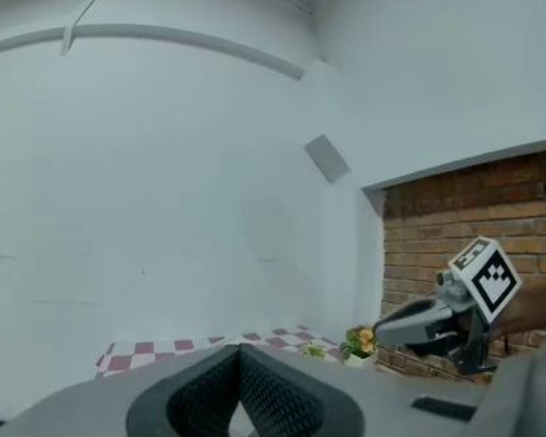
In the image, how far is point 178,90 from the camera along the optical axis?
69.8 centimetres

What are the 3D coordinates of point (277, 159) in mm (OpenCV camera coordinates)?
(23, -265, 888)

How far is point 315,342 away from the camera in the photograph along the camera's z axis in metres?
0.65

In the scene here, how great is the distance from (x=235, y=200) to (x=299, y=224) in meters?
0.31

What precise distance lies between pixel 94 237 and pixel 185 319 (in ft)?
1.39

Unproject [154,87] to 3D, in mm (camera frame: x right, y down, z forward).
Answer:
(-443, -546, 645)

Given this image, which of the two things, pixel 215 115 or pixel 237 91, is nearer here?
pixel 215 115

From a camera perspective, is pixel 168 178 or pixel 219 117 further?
pixel 219 117

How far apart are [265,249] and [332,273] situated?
37.0cm

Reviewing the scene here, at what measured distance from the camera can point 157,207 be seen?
60.1 centimetres

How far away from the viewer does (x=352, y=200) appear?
895mm

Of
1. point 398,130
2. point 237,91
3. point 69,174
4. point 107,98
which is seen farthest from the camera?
point 237,91

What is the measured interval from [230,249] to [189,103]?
24.10 inches

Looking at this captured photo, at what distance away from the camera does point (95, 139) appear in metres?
0.51

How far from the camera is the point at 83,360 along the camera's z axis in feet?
1.18

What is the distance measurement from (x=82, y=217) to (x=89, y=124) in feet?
1.14

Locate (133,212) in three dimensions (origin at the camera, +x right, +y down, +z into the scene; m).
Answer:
(-0.457, -0.035, 0.554)

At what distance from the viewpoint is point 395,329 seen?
0.20 metres

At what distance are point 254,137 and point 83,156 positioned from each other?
0.66m

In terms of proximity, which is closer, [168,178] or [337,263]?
[168,178]

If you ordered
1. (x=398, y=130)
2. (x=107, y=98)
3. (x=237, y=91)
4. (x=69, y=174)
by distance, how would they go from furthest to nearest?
(x=237, y=91) → (x=398, y=130) → (x=107, y=98) → (x=69, y=174)

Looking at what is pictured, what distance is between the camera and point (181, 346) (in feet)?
1.68

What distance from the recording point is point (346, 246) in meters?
0.88
